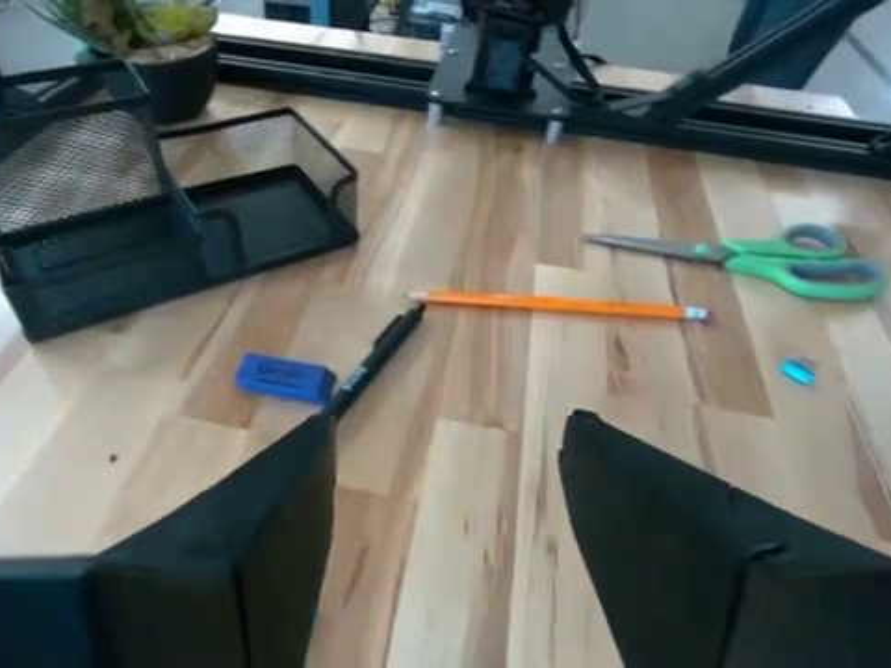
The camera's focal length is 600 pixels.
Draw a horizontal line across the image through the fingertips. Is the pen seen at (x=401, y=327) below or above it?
Above
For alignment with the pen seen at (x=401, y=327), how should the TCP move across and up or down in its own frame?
Left 0.5 in, then down 2.1 in
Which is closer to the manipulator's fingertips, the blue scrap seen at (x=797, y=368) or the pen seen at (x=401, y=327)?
The pen
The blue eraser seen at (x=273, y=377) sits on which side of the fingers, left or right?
Left
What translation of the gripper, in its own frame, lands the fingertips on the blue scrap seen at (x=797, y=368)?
Right 8.3 in, then down 2.9 in, then forward 8.5 in
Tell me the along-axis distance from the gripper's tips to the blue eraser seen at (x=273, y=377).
7.2 in
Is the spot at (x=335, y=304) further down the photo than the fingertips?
No
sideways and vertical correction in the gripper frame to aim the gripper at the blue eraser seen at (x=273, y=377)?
Left 3.0 in, then down 2.6 in
